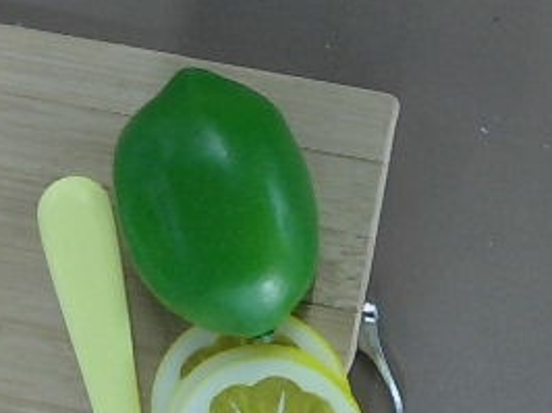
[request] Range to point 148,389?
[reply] ~0.296 m.
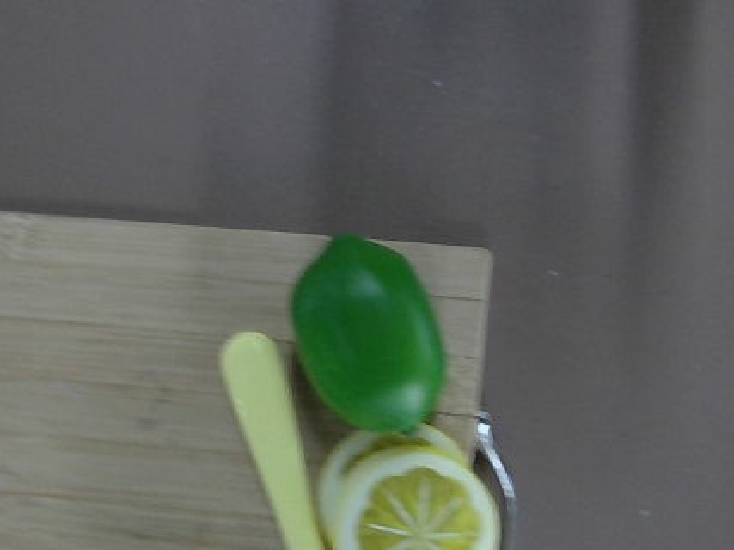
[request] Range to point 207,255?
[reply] ~0.314 m.
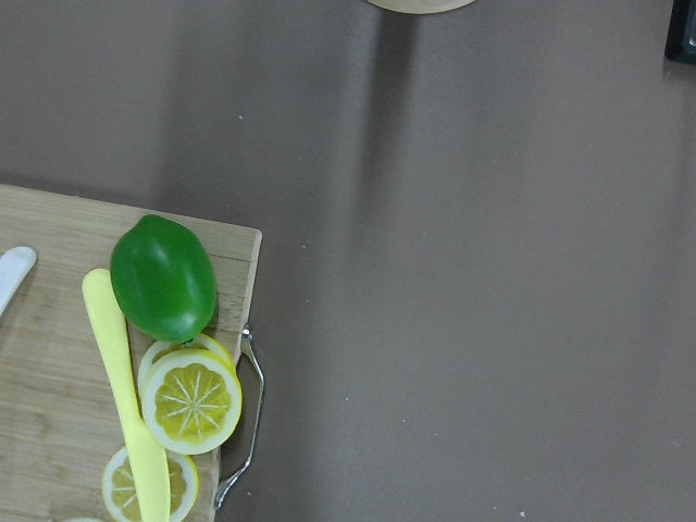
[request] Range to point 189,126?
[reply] ~0.322 m.
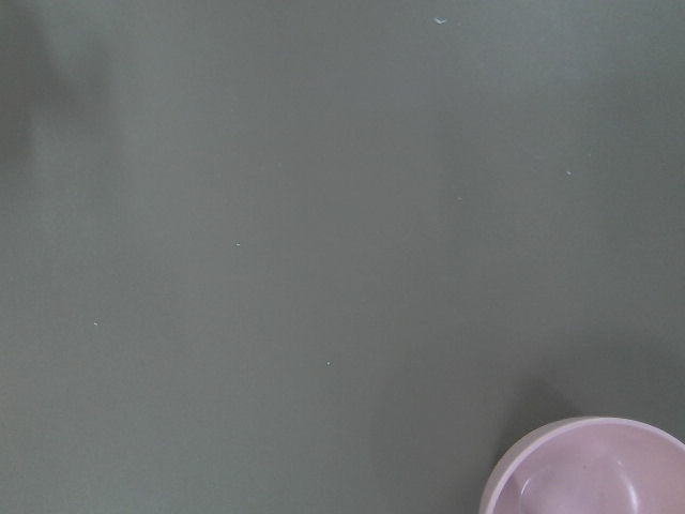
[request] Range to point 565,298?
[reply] ~0.319 m.
